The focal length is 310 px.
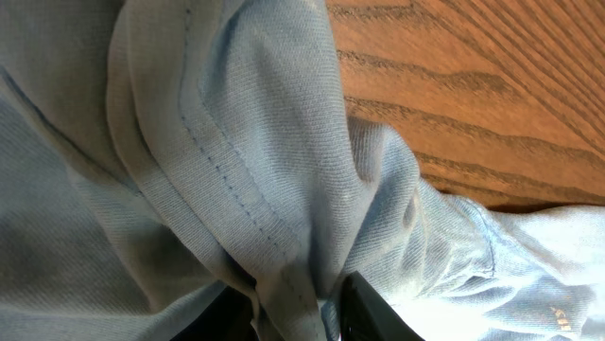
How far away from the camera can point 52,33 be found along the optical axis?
69 millimetres

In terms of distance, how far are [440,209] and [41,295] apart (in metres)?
0.13

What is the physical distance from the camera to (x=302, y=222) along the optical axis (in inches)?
3.42

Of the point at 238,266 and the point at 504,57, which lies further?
the point at 504,57

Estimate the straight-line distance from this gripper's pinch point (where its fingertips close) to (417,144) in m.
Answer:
0.07

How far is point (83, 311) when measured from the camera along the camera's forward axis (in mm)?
83

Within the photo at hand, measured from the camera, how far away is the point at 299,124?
0.260ft

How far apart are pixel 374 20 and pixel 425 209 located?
0.07 metres

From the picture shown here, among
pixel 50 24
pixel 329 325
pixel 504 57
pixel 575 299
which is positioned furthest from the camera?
pixel 575 299

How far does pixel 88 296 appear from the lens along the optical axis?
0.274 feet

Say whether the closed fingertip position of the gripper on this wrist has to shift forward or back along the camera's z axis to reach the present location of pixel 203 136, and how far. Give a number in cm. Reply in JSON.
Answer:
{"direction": "back", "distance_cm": 1.9}

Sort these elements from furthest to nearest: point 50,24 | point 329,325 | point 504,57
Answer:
point 504,57, point 329,325, point 50,24

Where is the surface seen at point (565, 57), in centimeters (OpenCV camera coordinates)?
(11.2, -4.9, 13.0)

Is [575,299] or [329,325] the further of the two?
[575,299]

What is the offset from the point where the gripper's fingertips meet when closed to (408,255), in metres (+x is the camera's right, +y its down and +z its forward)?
(0.037, -0.005, 0.010)

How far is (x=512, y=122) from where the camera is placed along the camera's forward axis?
13.0 cm

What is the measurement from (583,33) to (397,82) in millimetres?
94

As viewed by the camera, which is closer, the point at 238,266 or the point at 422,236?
the point at 238,266

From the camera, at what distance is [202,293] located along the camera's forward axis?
0.09m

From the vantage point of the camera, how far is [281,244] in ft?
0.28

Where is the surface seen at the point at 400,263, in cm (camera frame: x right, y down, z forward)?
(3.3, 3.1, 10.4)

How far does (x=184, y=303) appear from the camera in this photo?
0.09 metres

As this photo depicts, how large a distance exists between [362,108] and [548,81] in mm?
91

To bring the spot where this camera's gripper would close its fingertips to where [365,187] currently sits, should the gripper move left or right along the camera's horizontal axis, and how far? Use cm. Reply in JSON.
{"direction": "right", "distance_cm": 1.8}

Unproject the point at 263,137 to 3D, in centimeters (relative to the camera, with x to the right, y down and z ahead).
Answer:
(-1.1, -0.9, 8.0)

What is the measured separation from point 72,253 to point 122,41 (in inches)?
2.26

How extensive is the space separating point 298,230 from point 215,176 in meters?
0.03
